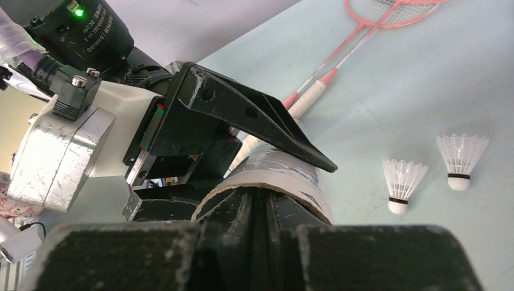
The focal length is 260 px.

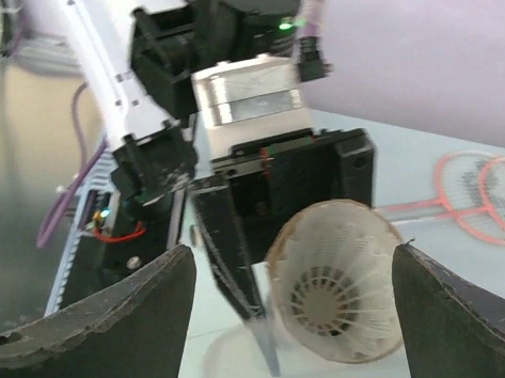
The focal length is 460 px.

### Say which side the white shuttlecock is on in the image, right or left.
Right

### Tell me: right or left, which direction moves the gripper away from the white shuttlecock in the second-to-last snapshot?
Left

